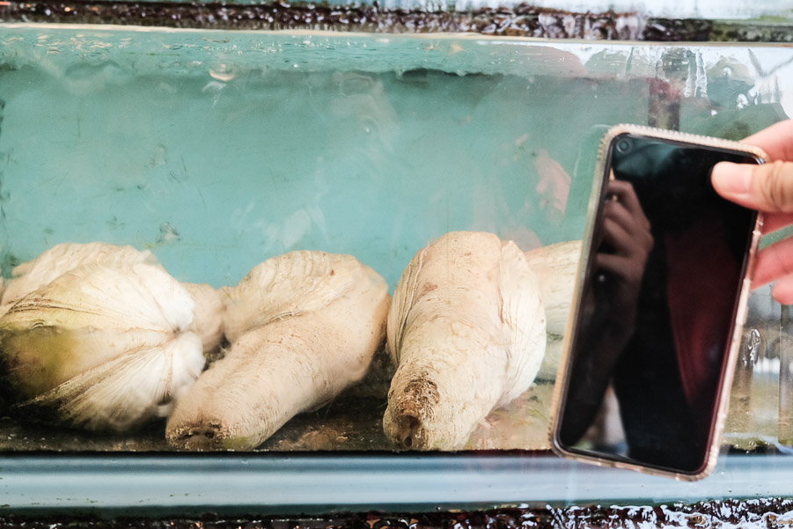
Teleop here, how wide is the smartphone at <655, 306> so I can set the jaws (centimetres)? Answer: 7.7cm.
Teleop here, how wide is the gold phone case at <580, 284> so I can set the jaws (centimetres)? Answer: 7.9cm.
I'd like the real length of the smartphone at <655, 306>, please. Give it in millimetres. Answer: 153mm.
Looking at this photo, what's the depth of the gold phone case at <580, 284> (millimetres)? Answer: 364mm.
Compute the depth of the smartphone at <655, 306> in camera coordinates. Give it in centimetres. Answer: 36.4cm.
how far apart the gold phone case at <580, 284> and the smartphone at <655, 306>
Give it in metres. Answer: 0.035m.
